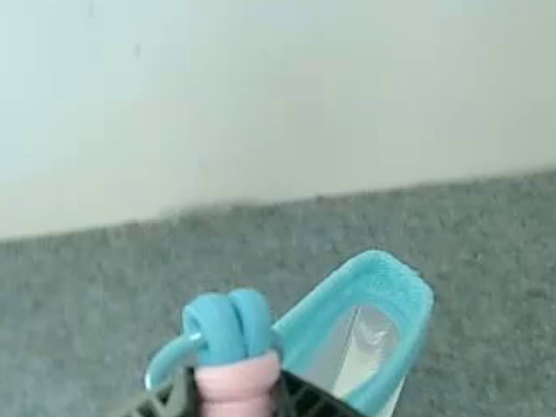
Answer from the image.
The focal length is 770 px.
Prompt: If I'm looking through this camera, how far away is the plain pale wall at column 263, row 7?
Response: Its depth is about 0.42 metres.

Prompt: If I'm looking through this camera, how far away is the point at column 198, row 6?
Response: Its depth is about 0.42 metres.

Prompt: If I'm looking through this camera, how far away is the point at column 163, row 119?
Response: Its depth is about 0.47 metres.

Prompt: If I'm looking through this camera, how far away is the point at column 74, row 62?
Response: Its depth is about 0.43 metres.

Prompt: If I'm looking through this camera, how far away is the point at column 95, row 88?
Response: Its depth is about 0.45 metres.

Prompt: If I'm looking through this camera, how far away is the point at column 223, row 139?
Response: Its depth is about 0.49 metres.

